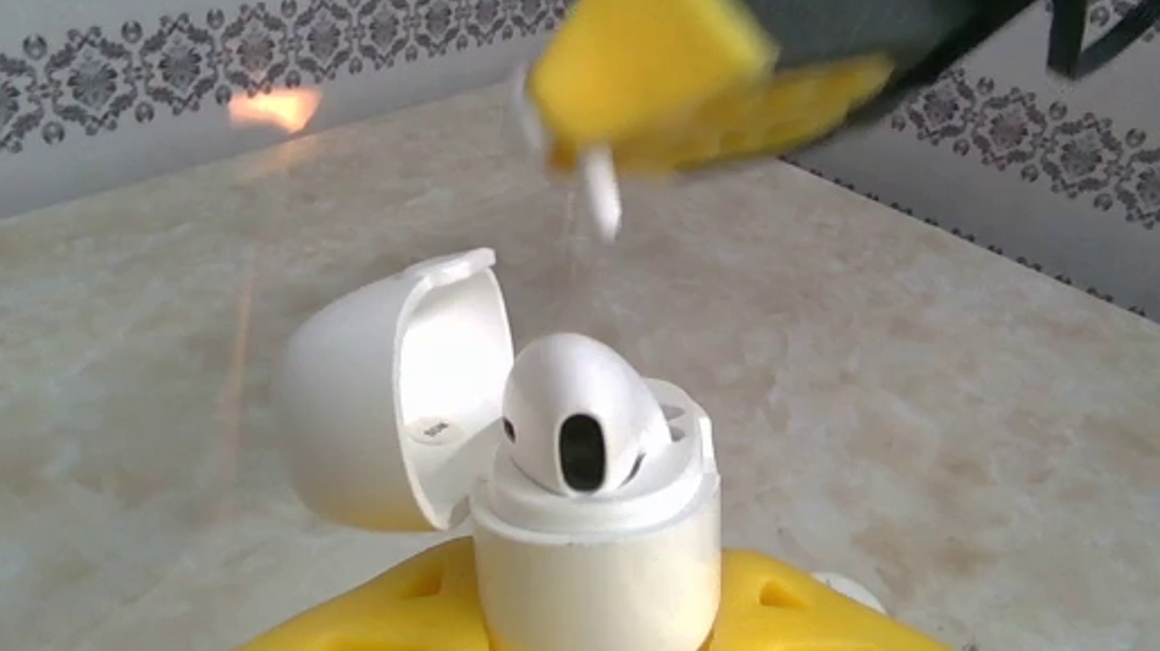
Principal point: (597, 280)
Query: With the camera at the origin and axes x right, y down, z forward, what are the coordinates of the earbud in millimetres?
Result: (-1, 11, 68)
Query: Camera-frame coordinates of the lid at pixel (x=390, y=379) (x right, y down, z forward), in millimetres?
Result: (-15, 7, 66)
